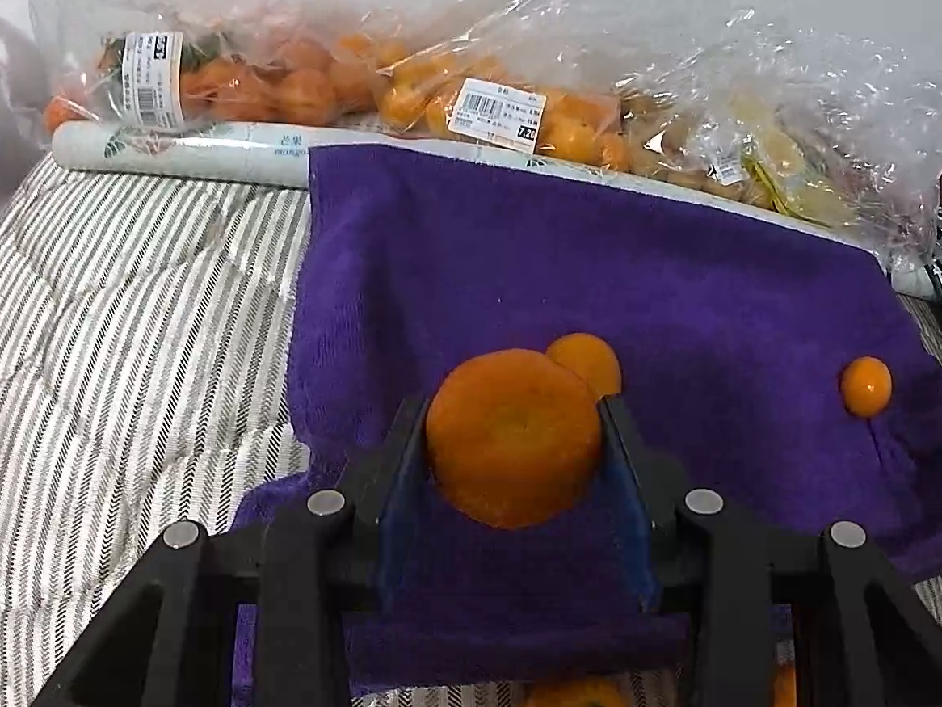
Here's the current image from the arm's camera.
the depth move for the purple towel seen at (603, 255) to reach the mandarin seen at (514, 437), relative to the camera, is closer
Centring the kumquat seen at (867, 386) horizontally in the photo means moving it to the left.
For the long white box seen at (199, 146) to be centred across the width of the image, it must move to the right.
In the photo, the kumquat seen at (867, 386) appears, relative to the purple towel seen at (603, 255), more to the right.
